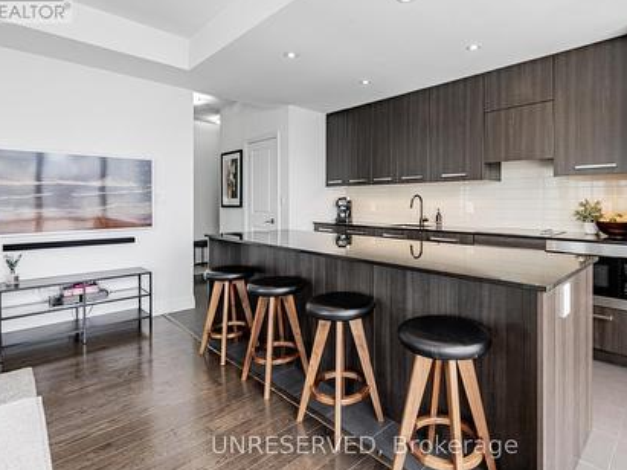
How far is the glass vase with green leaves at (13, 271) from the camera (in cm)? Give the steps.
Edges: (13, 253), (14, 286)
Physical span ≈ 27.9 cm
Apparent span = √((14 − 13)² + (286 − 253)²) = 33 px
Focal length ≈ 370 px
Depth = focal length × physical span ÷ apparent span = 370 × 27.9 ÷ 33 = 312.8 cm
